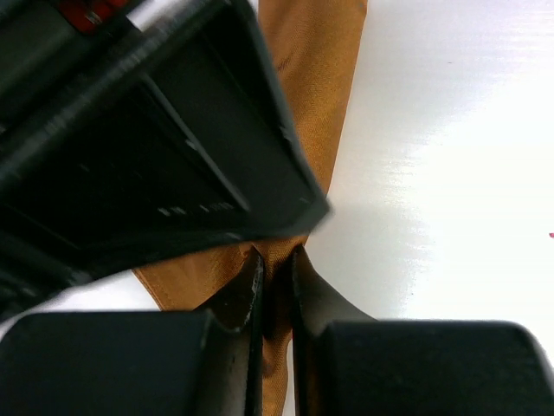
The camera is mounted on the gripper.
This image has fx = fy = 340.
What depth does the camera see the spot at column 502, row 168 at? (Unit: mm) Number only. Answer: 134
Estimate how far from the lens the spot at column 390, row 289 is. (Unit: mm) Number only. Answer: 147
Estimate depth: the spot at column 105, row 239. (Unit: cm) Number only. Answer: 7.6
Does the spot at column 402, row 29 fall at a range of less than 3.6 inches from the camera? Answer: no
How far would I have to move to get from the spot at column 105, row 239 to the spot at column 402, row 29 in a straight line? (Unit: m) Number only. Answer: 0.143
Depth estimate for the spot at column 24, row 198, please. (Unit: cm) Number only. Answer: 6.4
